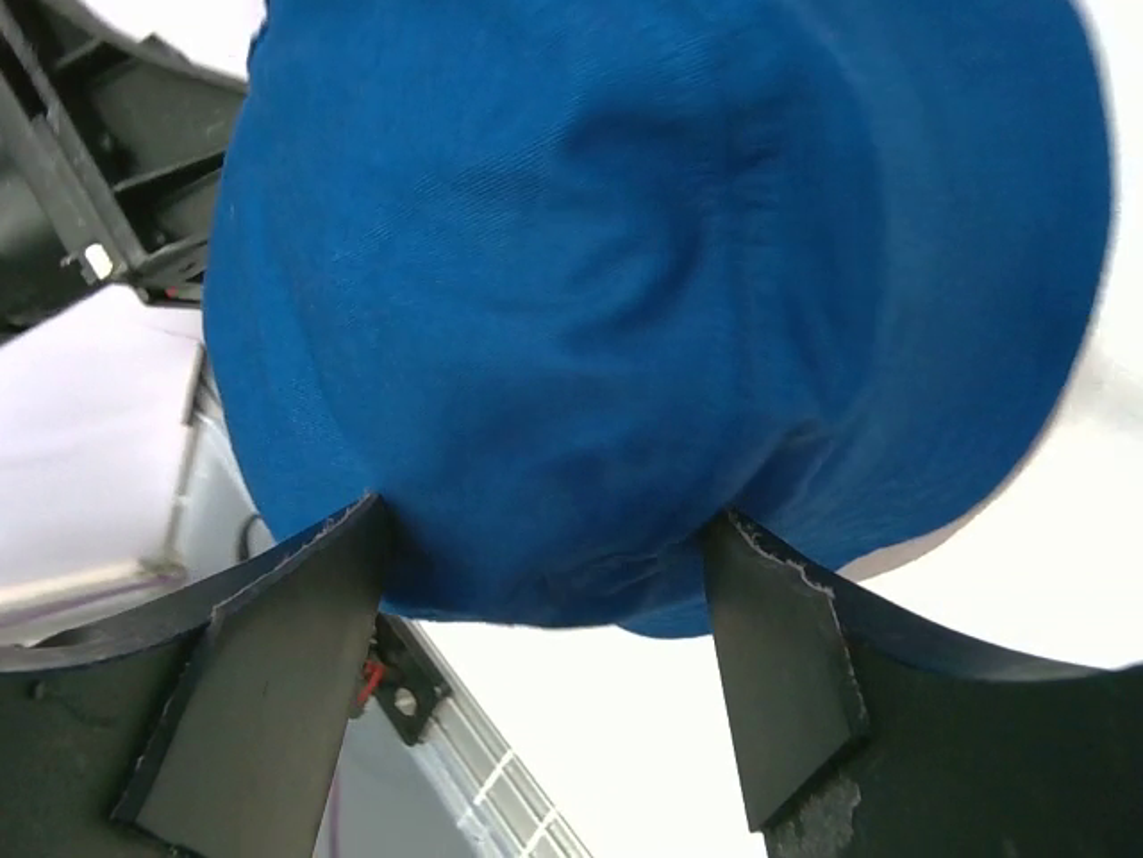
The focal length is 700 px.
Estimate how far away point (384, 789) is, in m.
0.561
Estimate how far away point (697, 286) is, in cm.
11.7
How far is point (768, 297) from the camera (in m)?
0.122
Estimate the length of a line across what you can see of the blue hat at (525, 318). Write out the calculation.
Actual size ≈ 21.5 cm
Opposite edges: (206, 318), (1086, 318)
Size in pixels = 1086 - 206 = 880 px
